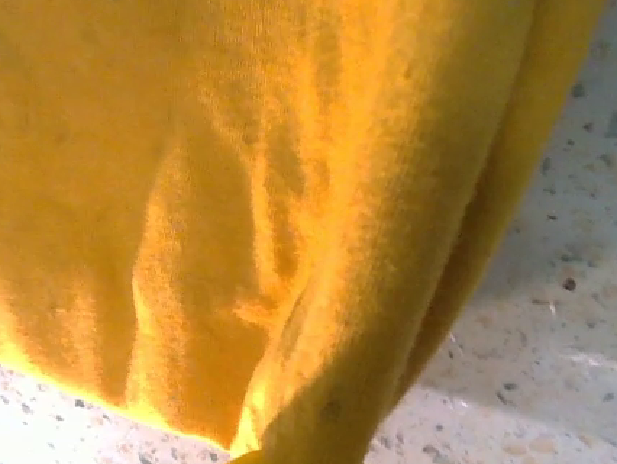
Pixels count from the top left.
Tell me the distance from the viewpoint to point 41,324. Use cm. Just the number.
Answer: 11.0
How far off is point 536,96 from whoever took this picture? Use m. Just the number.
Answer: 0.076
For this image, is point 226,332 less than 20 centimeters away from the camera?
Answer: Yes.
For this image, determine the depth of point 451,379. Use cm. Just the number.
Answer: 10.6
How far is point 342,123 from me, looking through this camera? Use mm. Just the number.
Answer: 90
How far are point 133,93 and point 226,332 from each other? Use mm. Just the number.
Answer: 46
